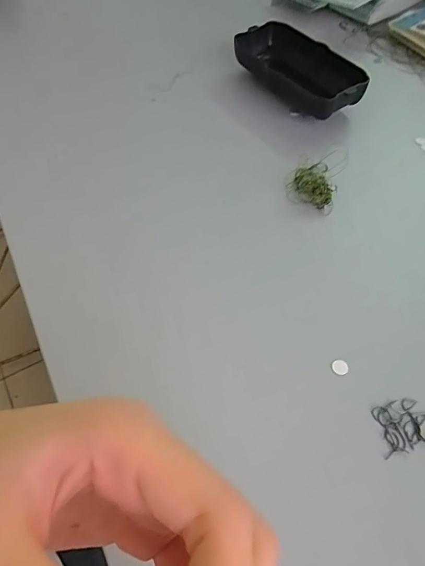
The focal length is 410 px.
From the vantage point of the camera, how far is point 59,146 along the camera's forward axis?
392 mm

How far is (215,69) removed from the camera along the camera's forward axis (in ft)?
1.108

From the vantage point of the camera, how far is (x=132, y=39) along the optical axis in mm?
525

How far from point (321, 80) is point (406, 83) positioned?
0.239 ft

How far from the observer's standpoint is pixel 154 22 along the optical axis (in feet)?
1.676

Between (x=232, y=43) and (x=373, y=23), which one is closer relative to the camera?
(x=232, y=43)

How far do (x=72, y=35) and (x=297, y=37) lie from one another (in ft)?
0.959

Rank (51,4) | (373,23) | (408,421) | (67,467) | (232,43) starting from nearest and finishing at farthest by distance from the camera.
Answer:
(67,467) → (408,421) → (232,43) → (373,23) → (51,4)

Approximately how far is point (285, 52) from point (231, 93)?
0.188 ft

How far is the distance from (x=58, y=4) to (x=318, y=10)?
10.23 inches

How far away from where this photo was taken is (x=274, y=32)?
0.340m

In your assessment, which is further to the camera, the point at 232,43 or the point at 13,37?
the point at 13,37

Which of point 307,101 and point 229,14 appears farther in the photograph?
point 229,14

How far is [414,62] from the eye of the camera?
1.130ft

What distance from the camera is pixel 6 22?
1.440ft

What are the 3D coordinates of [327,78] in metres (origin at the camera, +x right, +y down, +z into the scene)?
(0.088, -0.157, 0.311)

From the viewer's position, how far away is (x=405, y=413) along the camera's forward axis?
0.624 ft

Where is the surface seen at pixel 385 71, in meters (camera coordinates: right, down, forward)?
(0.144, -0.177, 0.337)

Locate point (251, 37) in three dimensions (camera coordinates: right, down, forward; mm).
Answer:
(32, -202, 333)

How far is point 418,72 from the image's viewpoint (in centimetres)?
33.7

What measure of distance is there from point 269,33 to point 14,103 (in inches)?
15.10

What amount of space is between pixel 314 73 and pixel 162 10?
0.277 m

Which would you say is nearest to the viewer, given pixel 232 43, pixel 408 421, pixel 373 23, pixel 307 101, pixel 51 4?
pixel 408 421
